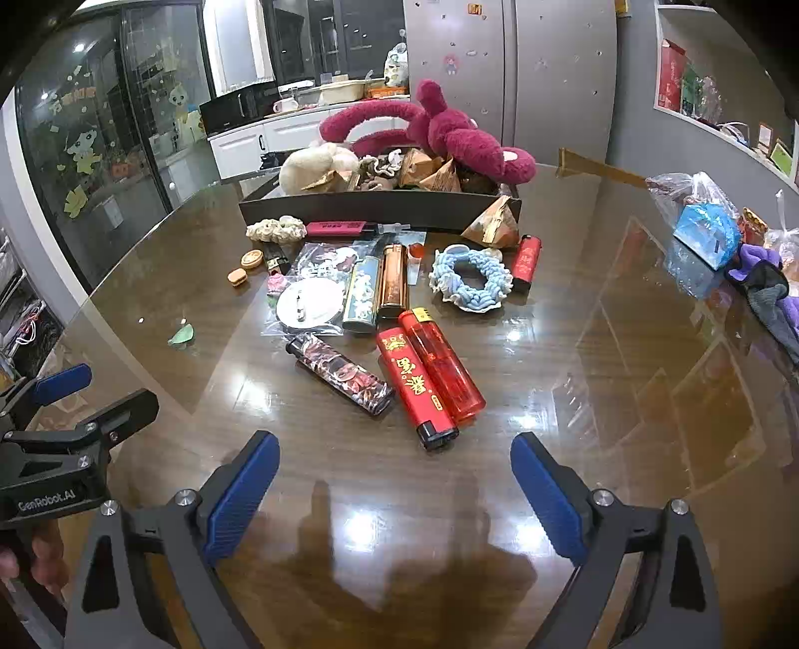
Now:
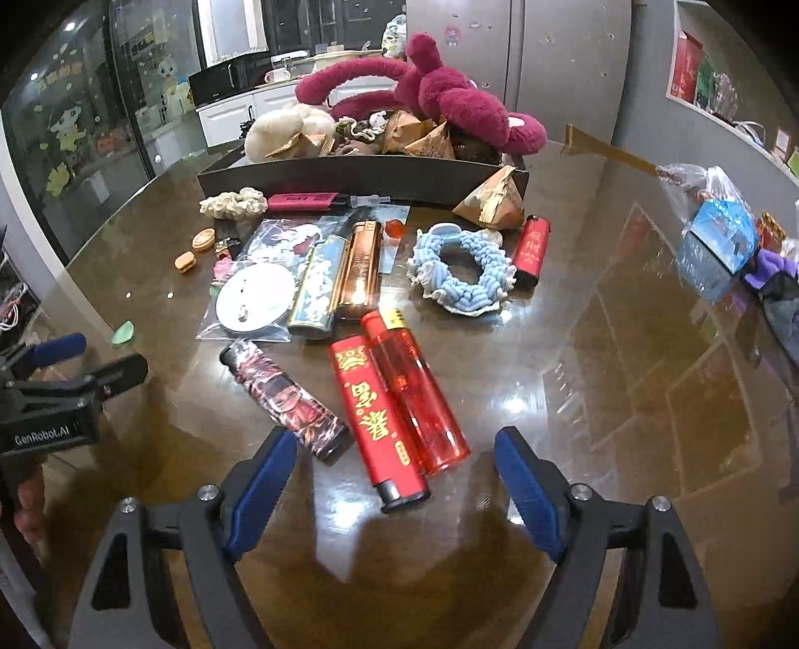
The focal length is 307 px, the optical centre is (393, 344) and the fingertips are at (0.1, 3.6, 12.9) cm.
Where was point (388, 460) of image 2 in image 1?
[426, 407]
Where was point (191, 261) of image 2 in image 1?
[243, 277]
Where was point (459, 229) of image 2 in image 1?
[467, 249]
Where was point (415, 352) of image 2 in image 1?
[440, 337]
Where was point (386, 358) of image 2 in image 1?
[419, 342]
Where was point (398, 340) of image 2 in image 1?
[427, 329]
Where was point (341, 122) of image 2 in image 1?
[364, 160]
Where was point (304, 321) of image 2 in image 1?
[354, 318]
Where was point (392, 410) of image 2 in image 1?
[426, 375]
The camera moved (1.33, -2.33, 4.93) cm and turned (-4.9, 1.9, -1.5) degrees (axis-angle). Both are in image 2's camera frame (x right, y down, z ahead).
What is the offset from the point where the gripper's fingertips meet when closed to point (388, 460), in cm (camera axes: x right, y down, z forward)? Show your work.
Same point in image 1: (426, 407)
Lens distortion: small
With the camera's turn undone = (426, 407) rotated by (4.9, -1.9, 1.5) degrees = (414, 381)
Shift in y = 381 - 460 = -79 px
Pixels from centre = 381 - 344 = 37 px
Depth = (focal length · move down - pixels from centre · move ahead) / shift = (307 · (-2.33) - 37 · 4.93) / (-79) = (-715.31 - 182.41) / (-79) = -897.72 / (-79) = 11.4 cm
Right of the camera ≈ -0.2 cm
Down from the camera ≈ 4.5 cm
From the fingertips = (right, down, depth) - fingertips = (-0.2, 4.5, 11.4) - (0.1, 3.6, 12.9) = (-0.3, 0.9, -1.5) cm
Between the fingers? yes
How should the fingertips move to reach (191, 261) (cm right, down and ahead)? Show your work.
Same point in image 1: (243, 277)
Lens distortion: too large to triangulate
Estimated depth ≈ 20.0 cm
Right of the camera ≈ -16.2 cm
Down from the camera ≈ -6.6 cm
From the fingertips = (right, down, depth) - fingertips = (-16.2, -6.6, 20.0) - (0.1, 3.6, 12.9) = (-16.3, -10.2, 7.1) cm
Between the fingers? no
